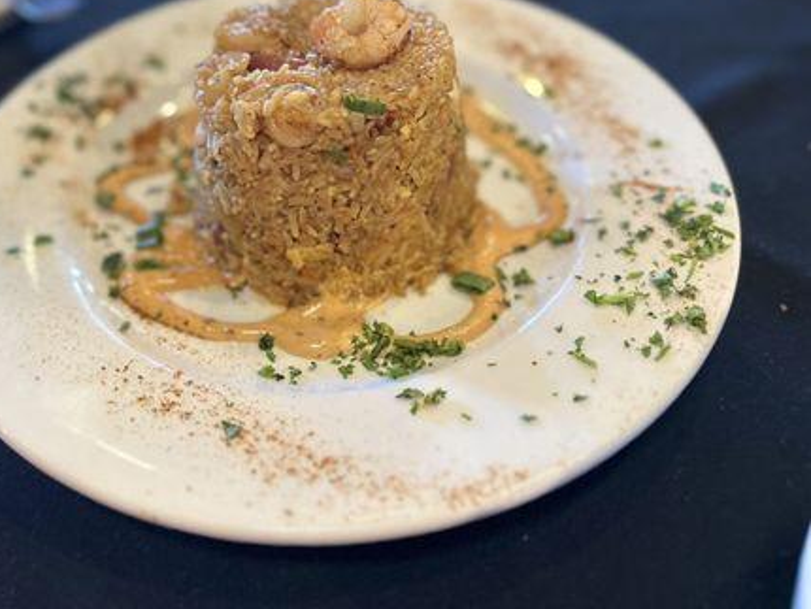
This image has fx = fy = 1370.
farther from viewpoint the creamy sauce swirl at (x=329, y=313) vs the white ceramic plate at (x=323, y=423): the creamy sauce swirl
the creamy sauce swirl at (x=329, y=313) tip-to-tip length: 6.9 inches
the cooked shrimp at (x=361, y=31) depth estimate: 19.7 inches
